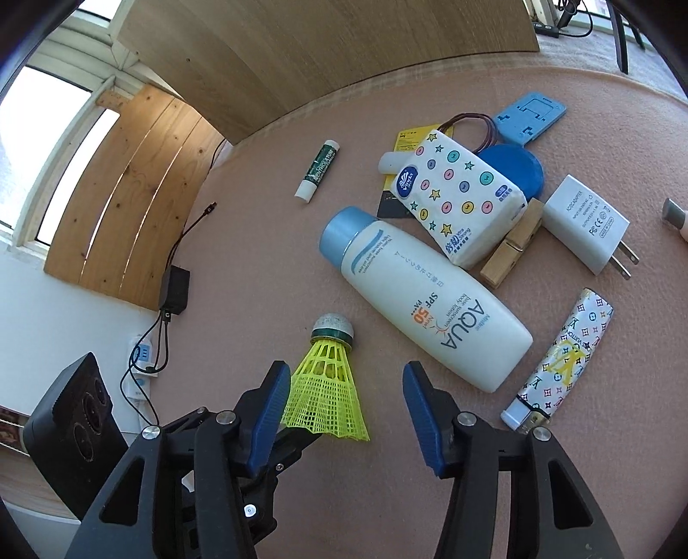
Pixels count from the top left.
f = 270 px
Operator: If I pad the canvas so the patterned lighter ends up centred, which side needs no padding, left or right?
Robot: Left
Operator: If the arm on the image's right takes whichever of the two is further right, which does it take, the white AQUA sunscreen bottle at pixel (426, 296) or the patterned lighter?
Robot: The patterned lighter
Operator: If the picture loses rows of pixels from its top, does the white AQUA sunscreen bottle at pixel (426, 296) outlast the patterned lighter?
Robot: No
